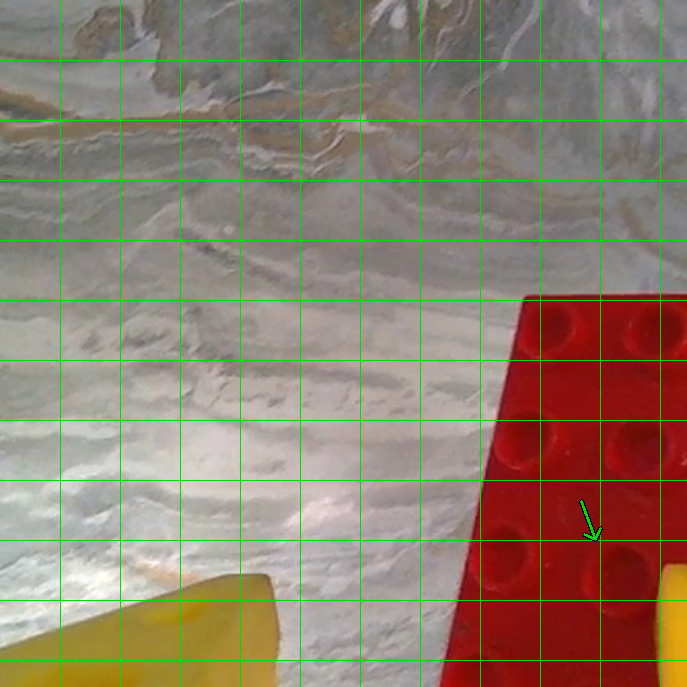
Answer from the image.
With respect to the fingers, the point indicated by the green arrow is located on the right.
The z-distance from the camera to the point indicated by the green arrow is 0.102 metres.
